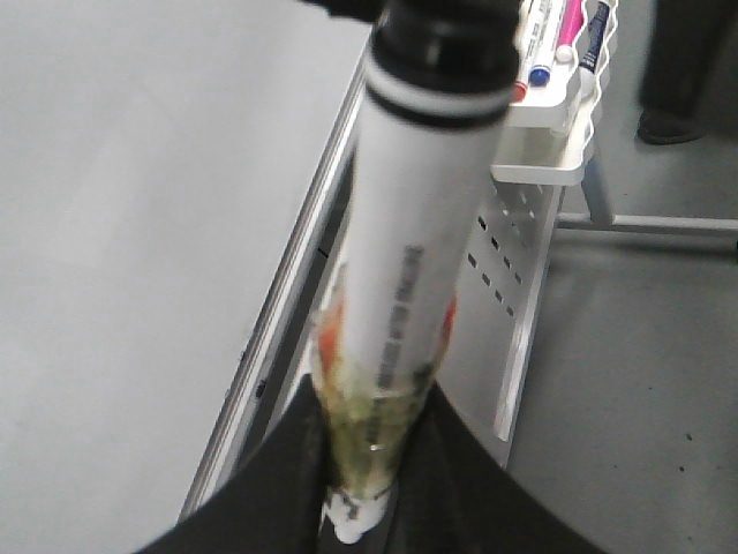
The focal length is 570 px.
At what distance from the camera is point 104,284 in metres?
0.207

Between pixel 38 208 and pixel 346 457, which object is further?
pixel 38 208

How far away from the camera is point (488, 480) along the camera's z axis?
0.077 m

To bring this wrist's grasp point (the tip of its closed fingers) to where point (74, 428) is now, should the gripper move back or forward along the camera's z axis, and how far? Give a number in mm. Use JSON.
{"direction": "forward", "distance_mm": 86}

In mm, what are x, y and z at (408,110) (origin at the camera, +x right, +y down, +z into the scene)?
(4, -14, 55)

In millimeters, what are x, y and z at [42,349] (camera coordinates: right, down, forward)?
(-109, 32, 190)

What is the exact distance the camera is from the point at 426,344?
83 millimetres

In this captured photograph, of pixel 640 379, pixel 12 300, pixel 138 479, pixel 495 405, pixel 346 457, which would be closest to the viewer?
pixel 346 457

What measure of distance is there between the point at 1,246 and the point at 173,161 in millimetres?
71

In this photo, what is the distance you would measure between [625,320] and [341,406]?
105.3 centimetres

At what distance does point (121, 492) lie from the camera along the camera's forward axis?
22.0 cm

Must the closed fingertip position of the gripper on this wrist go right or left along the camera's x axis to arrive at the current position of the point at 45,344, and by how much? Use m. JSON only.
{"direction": "left", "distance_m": 0.108}

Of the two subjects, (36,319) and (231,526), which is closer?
(231,526)

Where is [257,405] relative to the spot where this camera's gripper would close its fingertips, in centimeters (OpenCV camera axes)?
(-5.4, 4.1, 16.1)

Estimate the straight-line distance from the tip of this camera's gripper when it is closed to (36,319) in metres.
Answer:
0.131

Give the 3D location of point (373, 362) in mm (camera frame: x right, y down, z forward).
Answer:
(0, 16, 84)

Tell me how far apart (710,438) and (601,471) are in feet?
0.567

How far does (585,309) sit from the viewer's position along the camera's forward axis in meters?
1.074

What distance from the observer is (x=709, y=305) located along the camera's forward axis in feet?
3.219

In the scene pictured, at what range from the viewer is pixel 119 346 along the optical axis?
0.702 ft

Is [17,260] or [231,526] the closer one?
[231,526]

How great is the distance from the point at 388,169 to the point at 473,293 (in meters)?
0.481

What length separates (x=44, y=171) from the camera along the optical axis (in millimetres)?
187

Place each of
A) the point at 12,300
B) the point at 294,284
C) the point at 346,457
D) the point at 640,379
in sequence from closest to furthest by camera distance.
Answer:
the point at 346,457, the point at 12,300, the point at 294,284, the point at 640,379

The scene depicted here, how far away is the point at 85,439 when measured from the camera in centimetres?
20.6

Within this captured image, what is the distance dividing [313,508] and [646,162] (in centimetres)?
124.2

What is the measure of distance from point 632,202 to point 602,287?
191 millimetres
